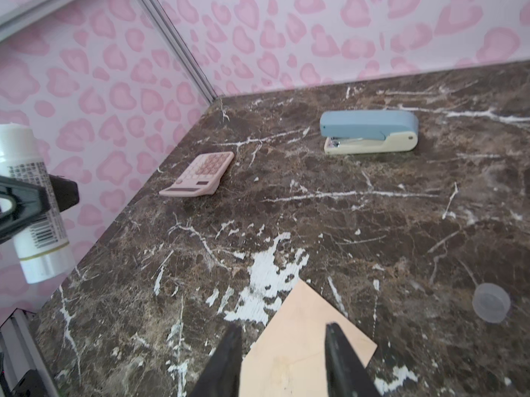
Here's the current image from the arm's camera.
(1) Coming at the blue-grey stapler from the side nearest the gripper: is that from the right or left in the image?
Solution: Left.
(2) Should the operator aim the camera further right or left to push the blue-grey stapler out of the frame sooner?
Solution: Left.
